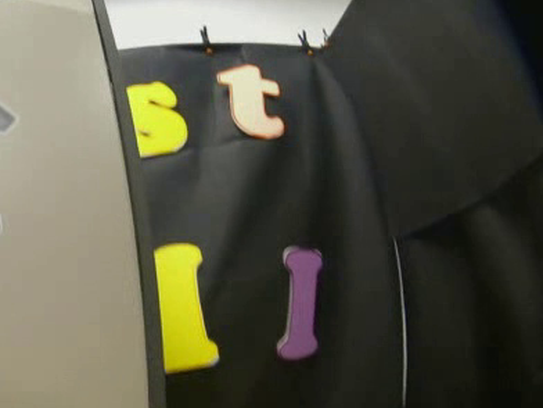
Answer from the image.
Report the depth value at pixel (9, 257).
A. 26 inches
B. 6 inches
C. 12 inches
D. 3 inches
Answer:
C
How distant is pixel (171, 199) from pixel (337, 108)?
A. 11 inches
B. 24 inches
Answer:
B
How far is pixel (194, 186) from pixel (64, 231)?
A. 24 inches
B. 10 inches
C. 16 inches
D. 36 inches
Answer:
A
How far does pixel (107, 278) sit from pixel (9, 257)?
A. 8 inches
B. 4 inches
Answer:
B
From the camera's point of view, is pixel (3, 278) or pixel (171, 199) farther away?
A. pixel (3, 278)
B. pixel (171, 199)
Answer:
B
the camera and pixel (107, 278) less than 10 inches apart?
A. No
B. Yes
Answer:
A
